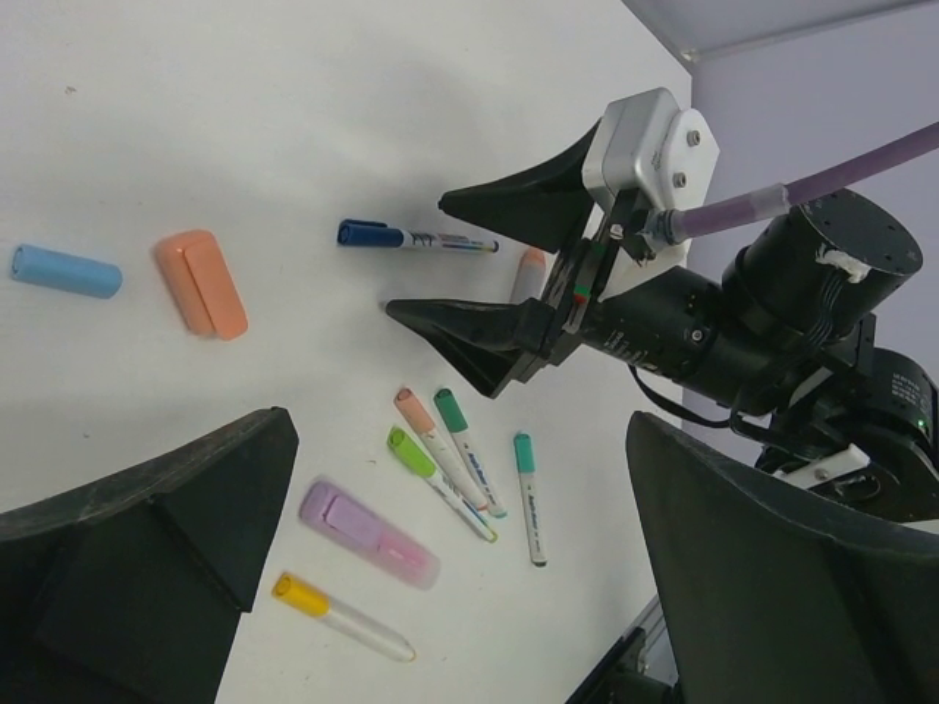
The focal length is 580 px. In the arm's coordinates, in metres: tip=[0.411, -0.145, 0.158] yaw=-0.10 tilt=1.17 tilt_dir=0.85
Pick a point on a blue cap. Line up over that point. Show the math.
Blue cap: at (66, 272)
Spot straight below the gripper: (177, 384)
Gap right in the picture ≈ -0.043 m
Gap up in the picture ≈ 0.043 m
Picture right, in the arm's axes = (cos(yaw), sin(yaw)) = (cos(-0.10), sin(-0.10)) = (0.995, -0.100)
Picture up, in the arm's axes = (-sin(yaw), cos(yaw)) = (0.100, 0.995)
Move = gap right · picture right + gap up · picture up = -0.043 · (0.995, -0.100) + 0.043 · (0.100, 0.995) = (-0.038, 0.047) m
New position = tip + move = (0.411, -0.145) + (-0.038, 0.047) = (0.373, -0.098) m
Length of the move = √((-0.038)² + 0.047²) = 0.060 m
Lined up to begin with (within 0.02 m)? 0.060 ≥ 0.02, so no
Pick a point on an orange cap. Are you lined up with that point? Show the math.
Orange cap: at (204, 285)
Spot straight below the gripper: (177, 384)
Gap right in the picture ≈ 0.003 m
Gap up in the picture ≈ 0.041 m
Picture right, in the arm's axes = (cos(yaw), sin(yaw)) = (cos(-0.10), sin(-0.10)) = (0.995, -0.100)
Picture up, in the arm's axes = (-sin(yaw), cos(yaw)) = (0.100, 0.995)
Move = gap right · picture right + gap up · picture up = 0.003 · (0.995, -0.100) + 0.041 · (0.100, 0.995) = (0.007, 0.040) m
New position = tip + move = (0.411, -0.145) + (0.007, 0.040) = (0.418, -0.105) m
Length of the move = √(0.007² + 0.040²) = 0.041 m
Lined up (within 0.02 m)? 0.041 ≥ 0.02, so no
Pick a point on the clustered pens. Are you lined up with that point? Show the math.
Clustered pens: at (467, 458)
Spot straight below the gripper: (177, 384)
Gap right in the picture ≈ 0.200 m
Gap up in the picture ≈ -0.065 m
Picture right, in the arm's axes = (cos(yaw), sin(yaw)) = (cos(-0.10), sin(-0.10)) = (0.995, -0.100)
Picture up, in the arm's axes = (-sin(yaw), cos(yaw)) = (0.100, 0.995)
Move = gap right · picture right + gap up · picture up = 0.200 · (0.995, -0.100) + (-0.065) · (0.100, 0.995) = (0.193, -0.085) m
New position = tip + move = (0.411, -0.145) + (0.193, -0.085) = (0.604, -0.230) m
Length of the move = √(0.193² + (-0.085)²) = 0.211 m
Lined up (within 0.02 m)? 0.211 ≥ 0.02, so no
